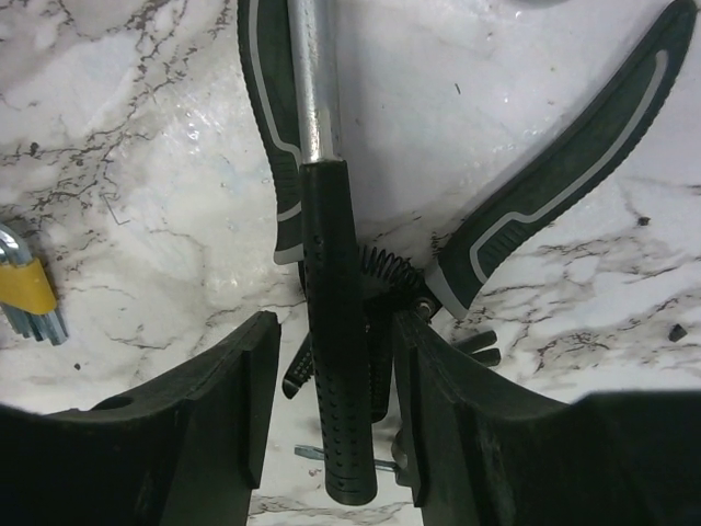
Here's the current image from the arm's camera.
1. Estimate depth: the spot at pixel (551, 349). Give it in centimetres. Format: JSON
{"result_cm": 15.8}
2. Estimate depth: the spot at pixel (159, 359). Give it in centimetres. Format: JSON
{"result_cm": 19.0}
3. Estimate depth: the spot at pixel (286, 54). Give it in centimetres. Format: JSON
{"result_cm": 12.3}
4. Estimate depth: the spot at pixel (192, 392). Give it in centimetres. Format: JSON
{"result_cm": 7.9}
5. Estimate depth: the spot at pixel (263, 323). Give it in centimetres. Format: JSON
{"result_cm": 12.8}
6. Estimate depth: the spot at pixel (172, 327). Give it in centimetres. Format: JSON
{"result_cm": 18.1}
